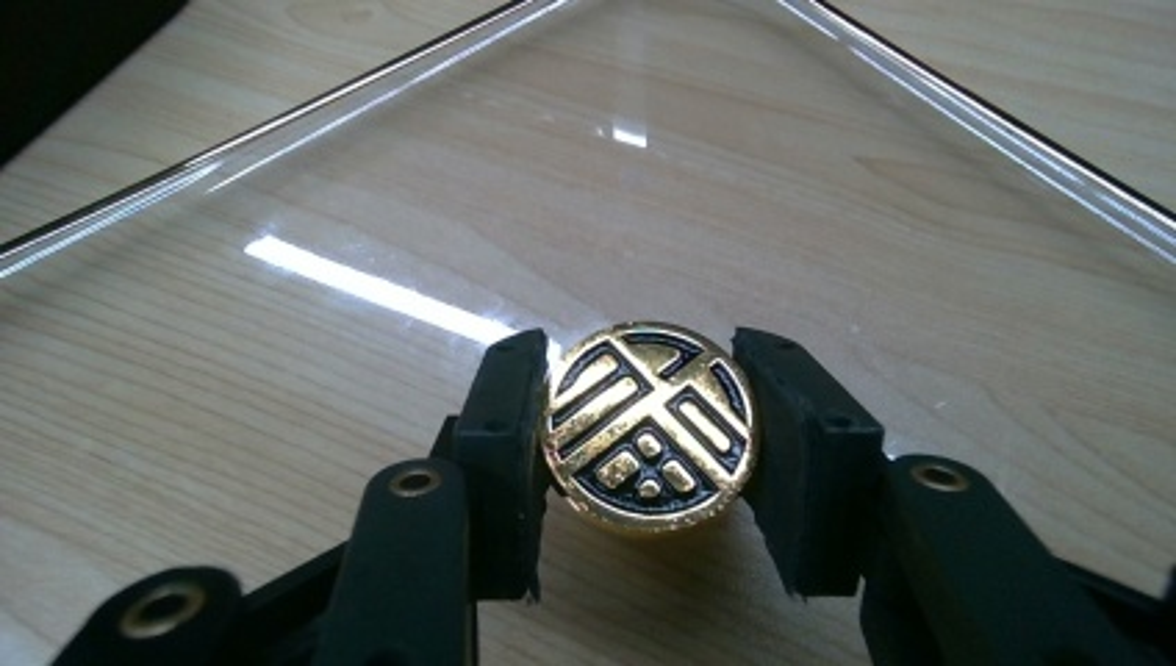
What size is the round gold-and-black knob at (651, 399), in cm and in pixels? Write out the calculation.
Physical span ≈ 3.0 cm
Edge pixels: (651, 323), (651, 531)
Span in pixels = 531 - 323 = 208 px
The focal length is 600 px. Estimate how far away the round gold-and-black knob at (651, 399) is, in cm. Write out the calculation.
Depth = focal length × physical span / span in pixels = 600 × 3.0 / 208 = 8.7 cm
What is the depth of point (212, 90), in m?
0.175
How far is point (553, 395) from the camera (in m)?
0.088
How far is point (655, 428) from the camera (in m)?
0.084
